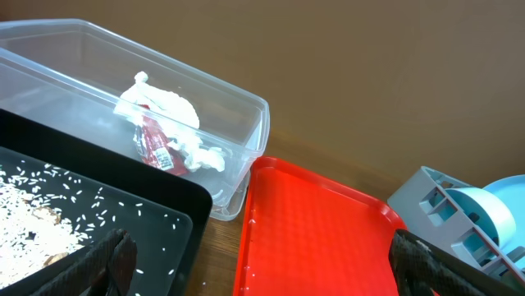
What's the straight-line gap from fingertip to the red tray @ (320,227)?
~32.2 cm

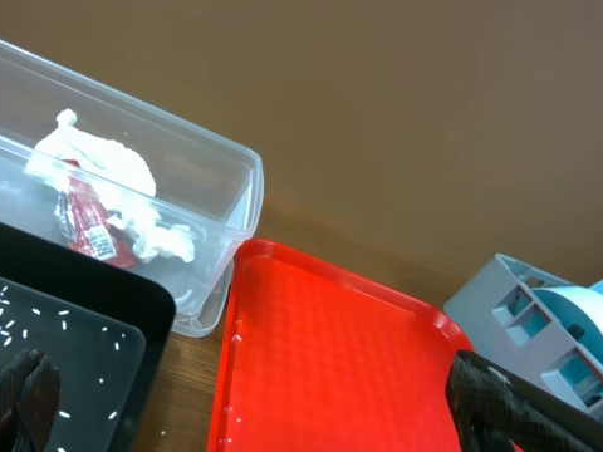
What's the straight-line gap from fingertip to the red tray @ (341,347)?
~32.2 cm

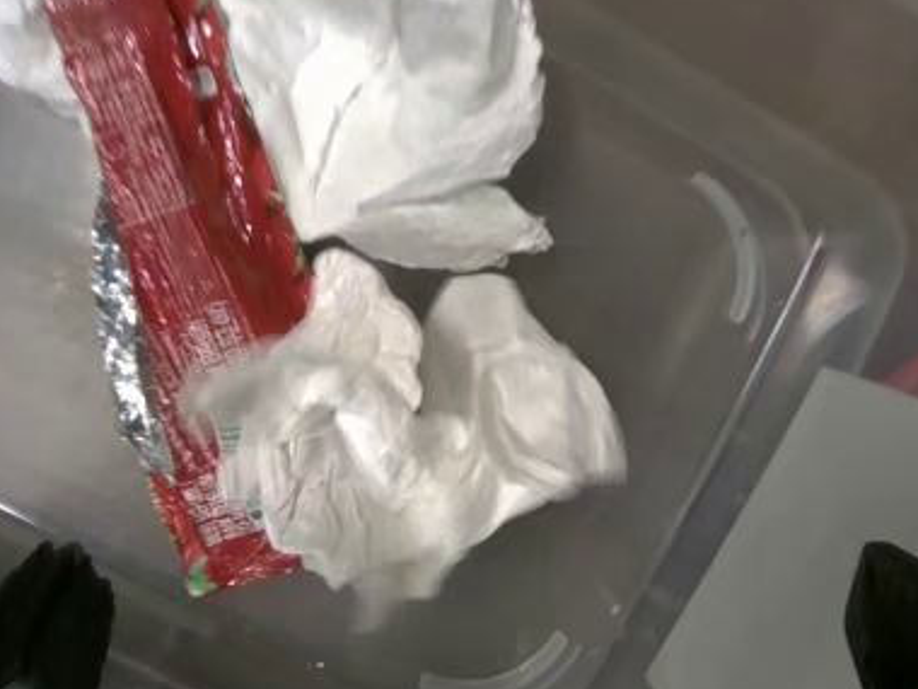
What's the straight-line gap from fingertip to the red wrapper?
~10.2 cm

